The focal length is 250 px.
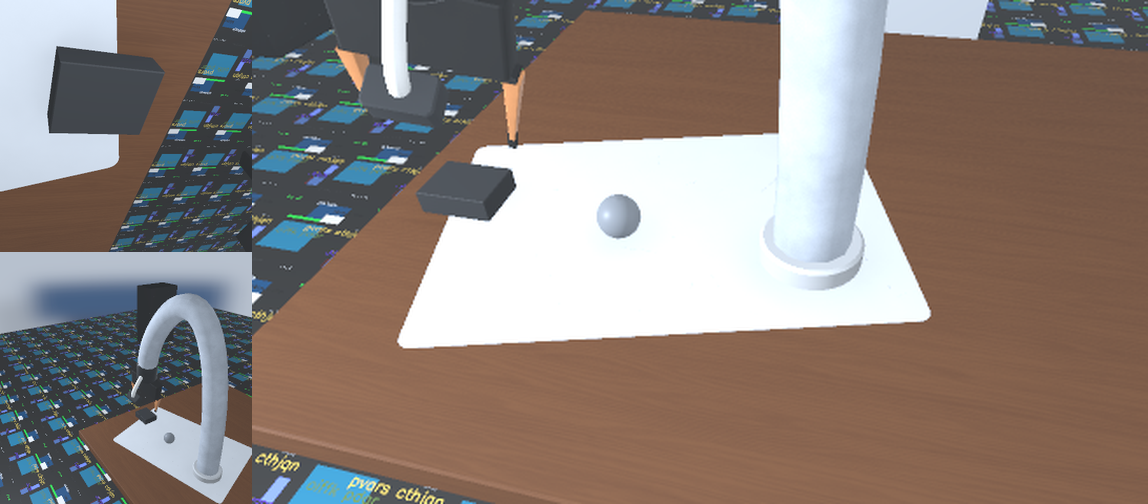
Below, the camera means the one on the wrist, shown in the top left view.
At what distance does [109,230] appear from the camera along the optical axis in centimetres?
34.4

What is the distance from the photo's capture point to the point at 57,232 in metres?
0.31

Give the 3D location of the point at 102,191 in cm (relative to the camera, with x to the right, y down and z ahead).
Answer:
(-2.7, 7.2, 28.3)

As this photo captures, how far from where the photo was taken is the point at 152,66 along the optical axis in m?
0.17

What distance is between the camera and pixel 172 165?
183.1cm

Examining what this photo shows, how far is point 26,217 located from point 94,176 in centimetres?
9.1

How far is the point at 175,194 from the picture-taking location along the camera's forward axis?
210.1 centimetres

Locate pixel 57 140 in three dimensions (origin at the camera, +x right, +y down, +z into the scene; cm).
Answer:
(-5.9, 1.3, 21.4)

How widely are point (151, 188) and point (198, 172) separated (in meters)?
0.37

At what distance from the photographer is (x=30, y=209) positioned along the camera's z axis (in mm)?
266

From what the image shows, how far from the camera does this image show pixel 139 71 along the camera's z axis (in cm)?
16.5

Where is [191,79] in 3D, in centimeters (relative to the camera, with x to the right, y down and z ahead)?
(5.4, -3.9, 21.6)

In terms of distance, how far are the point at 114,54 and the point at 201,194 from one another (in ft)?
7.33

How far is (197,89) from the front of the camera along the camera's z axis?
4.685ft

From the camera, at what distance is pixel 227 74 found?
1.43m
